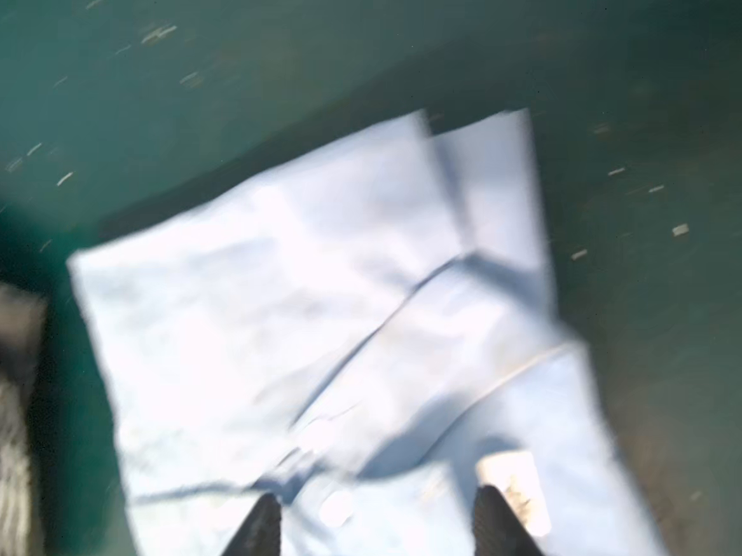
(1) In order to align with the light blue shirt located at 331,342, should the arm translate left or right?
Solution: left
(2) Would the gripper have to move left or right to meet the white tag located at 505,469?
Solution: right
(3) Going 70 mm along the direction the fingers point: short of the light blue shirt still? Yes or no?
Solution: yes
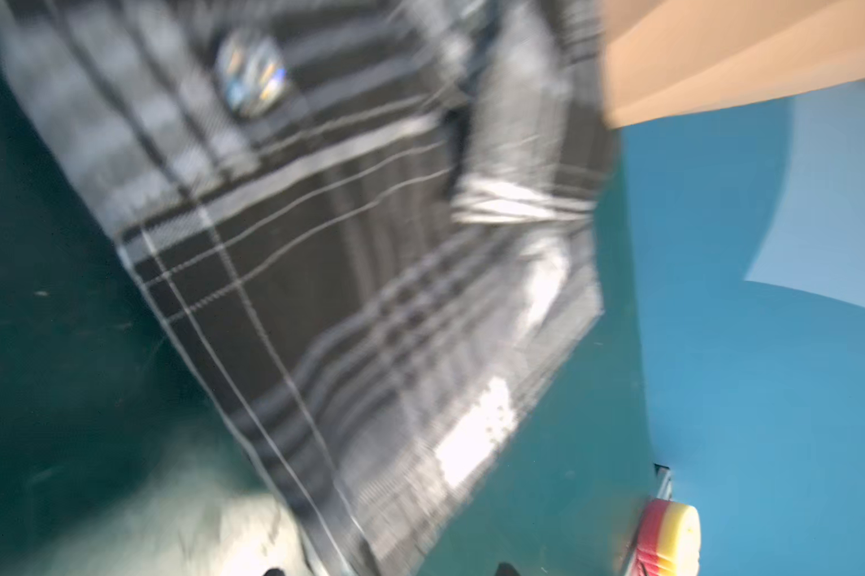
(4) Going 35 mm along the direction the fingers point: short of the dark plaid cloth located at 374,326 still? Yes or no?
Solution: yes
